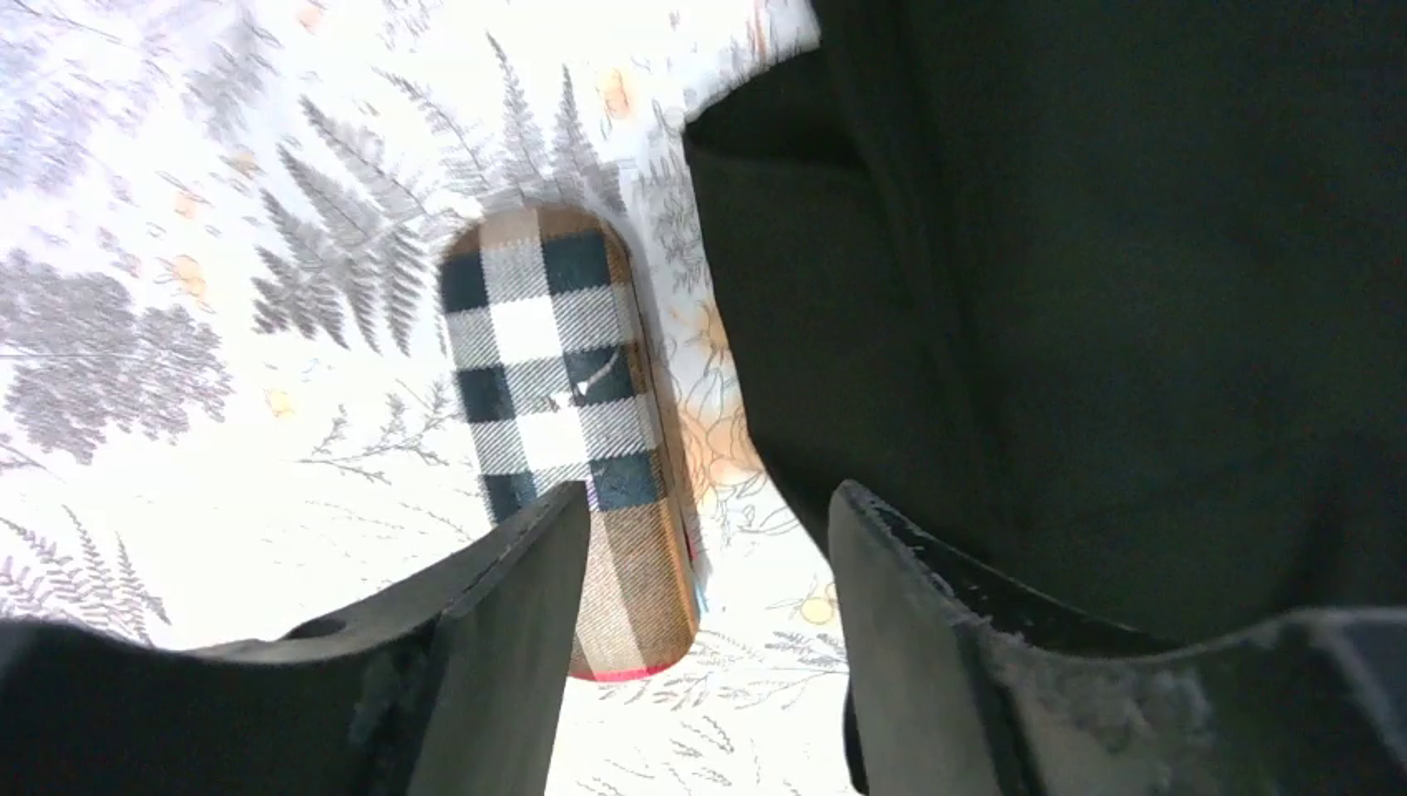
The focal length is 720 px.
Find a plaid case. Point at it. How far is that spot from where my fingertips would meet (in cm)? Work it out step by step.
Where the fingertips would meet: at (706, 495), depth ≈ 14.9 cm
Plaid case: at (535, 281), depth ≈ 20.7 cm
Ahead = object depth - fingertip depth = 20.7 - 14.9 = 5.8 cm
Right of the fingertips ≈ -5.0 cm
Down from the fingertips ≈ -5.4 cm
Straight-line distance = √(ahead² + right² + down²) = √(5.8² + (-5.0)² + (-5.4)²) = 9.4 cm
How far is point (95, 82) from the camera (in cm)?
25.9
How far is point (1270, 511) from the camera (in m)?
0.178
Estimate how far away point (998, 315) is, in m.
0.194
